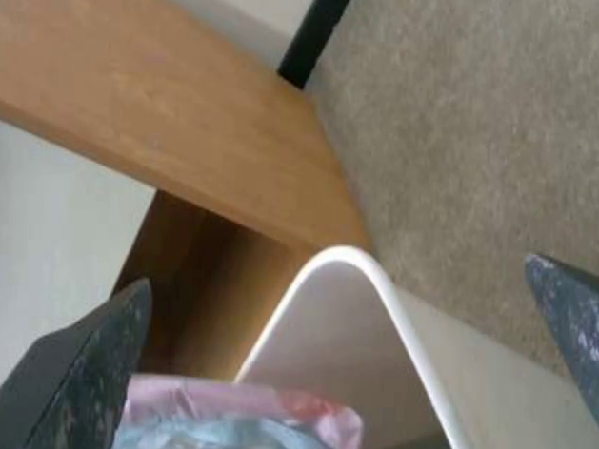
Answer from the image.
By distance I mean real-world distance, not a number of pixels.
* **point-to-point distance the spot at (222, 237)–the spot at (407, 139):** 33.2 cm
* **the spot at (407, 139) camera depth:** 59.8 cm
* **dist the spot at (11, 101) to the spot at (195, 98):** 21.0 cm
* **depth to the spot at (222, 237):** 77.5 cm
